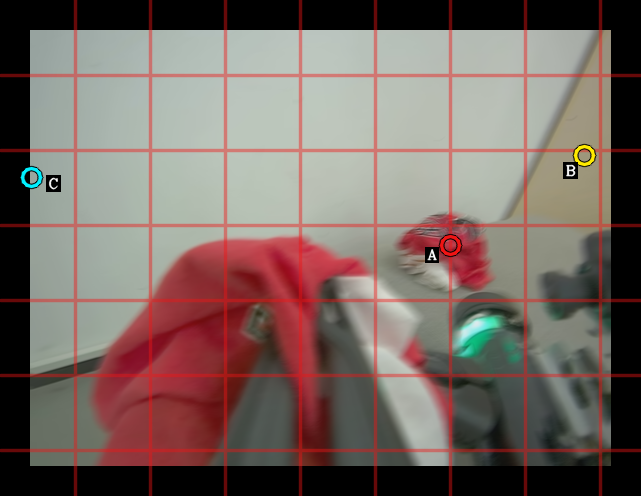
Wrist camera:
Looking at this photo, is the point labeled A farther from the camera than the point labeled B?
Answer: no
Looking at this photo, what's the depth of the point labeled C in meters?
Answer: roughly 0.416 m
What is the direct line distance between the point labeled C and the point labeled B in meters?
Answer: roughly 1.729 m
